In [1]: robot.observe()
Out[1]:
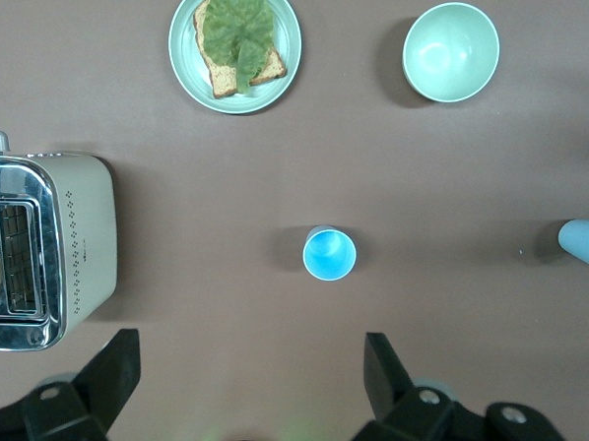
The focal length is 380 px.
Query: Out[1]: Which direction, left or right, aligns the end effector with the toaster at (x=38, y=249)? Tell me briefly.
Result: Left.
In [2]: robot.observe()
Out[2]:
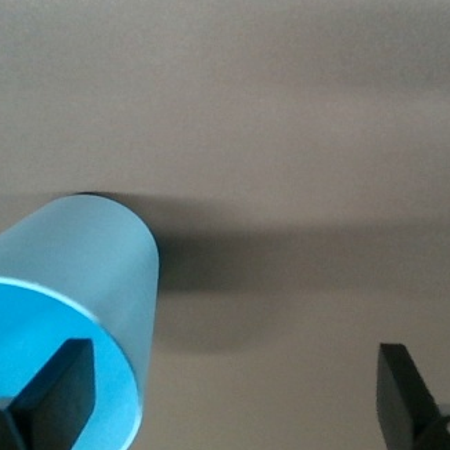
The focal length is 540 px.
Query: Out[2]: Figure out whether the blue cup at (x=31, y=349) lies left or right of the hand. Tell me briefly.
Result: Left, I think.
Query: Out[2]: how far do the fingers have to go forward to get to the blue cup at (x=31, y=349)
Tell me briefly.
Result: 4.2 cm ahead.
